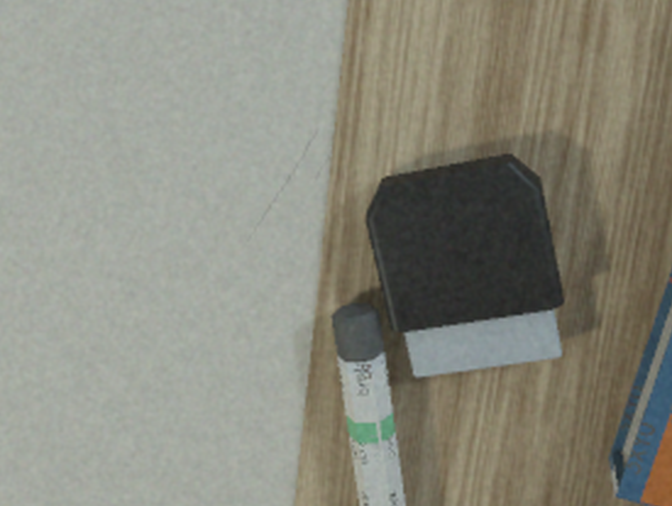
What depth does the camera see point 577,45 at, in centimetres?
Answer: Approximately 25.8 cm.
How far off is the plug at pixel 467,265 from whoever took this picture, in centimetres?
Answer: Approximately 26.5 cm.
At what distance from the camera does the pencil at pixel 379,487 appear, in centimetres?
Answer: Approximately 28.5 cm.
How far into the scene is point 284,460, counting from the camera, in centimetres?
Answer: Approximately 29.7 cm.
